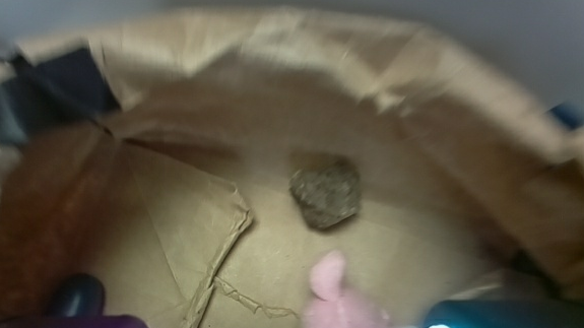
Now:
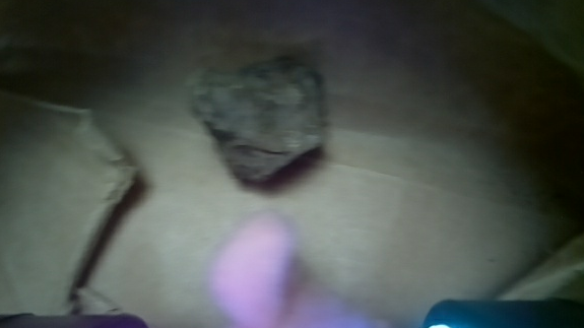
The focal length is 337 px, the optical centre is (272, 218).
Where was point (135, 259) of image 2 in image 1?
[246, 263]
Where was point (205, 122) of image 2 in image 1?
[302, 199]
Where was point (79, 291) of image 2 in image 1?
[215, 278]
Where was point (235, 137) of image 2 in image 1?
[315, 207]
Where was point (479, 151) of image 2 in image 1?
[445, 220]
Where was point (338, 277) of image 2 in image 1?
[360, 284]
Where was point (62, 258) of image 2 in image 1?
[205, 259]
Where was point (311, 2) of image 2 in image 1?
[359, 139]
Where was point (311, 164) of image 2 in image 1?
[349, 218]
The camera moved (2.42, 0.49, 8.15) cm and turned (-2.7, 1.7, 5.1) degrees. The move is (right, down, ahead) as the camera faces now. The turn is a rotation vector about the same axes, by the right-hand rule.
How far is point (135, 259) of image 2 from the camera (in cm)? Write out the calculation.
Match in image 1: (246, 263)
Lens distortion: small
Corrected for the turn = (246, 263) rotated by (2.7, -1.7, -5.1) degrees = (239, 250)
Disparity in x = 239 - 135 = 104 px
Pixels from centre = 239 - 272 = -33 px
Depth = (focal length * move right - pixels from centre * move ahead) / disparity = (337 * 2.42 - (-33) * 8.15) / 104 = (815.54 - (-268.95)) / 104 = 1084.49 / 104 = 10.4 cm
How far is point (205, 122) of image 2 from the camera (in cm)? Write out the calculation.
Match in image 1: (302, 199)
Lens distortion: small
Corrected for the turn = (302, 199) rotated by (2.7, -1.7, -5.1) degrees = (290, 181)
Disparity in x = 290 - 205 = 85 px
Pixels from centre = 290 - 272 = 18 px
Depth = (focal length * move right - pixels from centre * move ahead) / disparity = (337 * 2.42 - 18 * 8.15) / 85 = (815.54 - 146.7) / 85 = 668.84 / 85 = 7.9 cm
